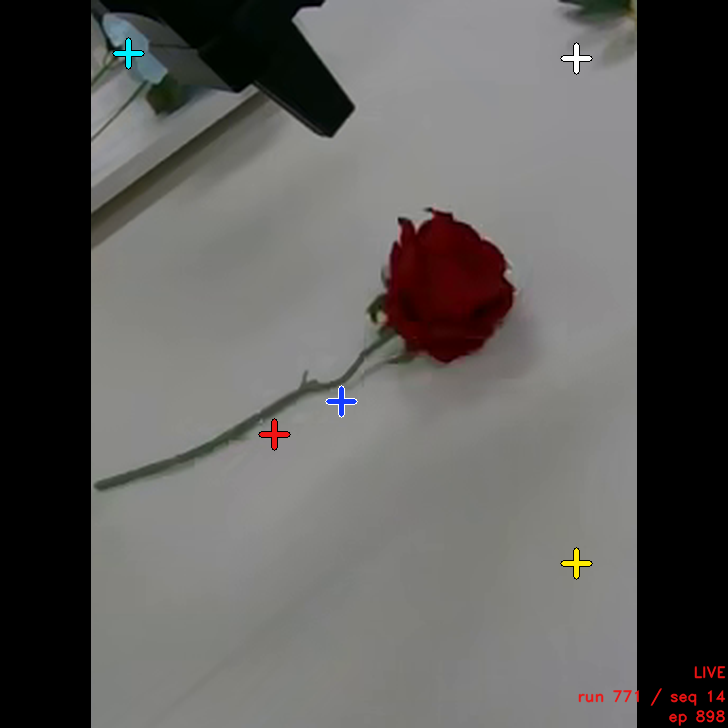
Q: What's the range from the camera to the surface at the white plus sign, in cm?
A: 64.4
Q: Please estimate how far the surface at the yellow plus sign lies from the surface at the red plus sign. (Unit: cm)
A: 21.0
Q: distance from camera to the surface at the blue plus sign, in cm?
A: 52.8
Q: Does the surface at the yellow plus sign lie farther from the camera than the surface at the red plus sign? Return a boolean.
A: False
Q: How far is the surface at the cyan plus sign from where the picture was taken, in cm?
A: 70.8
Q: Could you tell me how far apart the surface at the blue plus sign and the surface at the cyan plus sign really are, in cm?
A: 38.9
